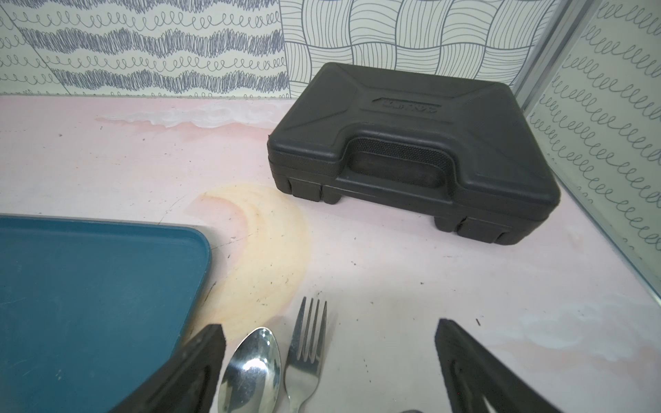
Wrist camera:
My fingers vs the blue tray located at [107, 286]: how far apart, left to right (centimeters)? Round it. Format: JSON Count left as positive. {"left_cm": 17}
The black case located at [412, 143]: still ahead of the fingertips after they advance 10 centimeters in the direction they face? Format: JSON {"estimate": true}
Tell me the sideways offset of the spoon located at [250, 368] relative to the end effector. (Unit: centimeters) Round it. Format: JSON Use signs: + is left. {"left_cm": 5}
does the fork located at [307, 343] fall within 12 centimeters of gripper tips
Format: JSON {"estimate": true}
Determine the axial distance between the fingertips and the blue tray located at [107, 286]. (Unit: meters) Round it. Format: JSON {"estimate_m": 0.07}
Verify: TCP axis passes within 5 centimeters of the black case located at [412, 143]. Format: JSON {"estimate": false}
